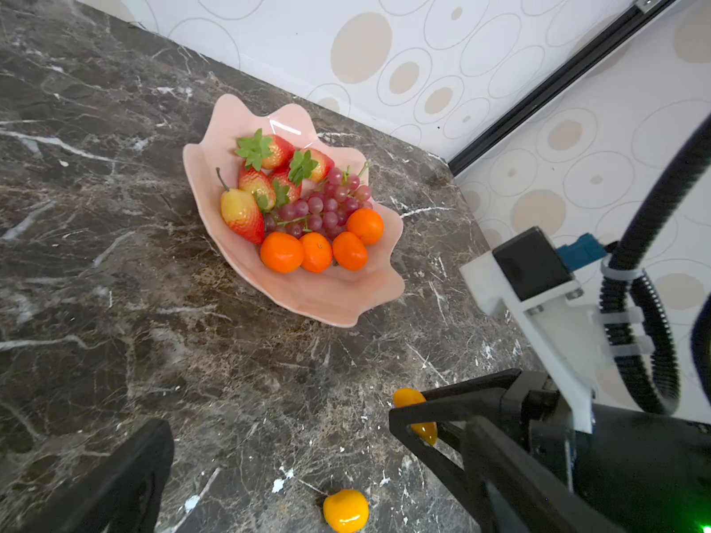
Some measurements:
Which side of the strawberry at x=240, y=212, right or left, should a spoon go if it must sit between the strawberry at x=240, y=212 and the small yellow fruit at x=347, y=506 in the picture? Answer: Right
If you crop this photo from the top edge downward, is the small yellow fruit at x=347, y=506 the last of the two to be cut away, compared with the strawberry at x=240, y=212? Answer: Yes
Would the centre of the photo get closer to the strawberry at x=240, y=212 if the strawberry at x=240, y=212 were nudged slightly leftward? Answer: No
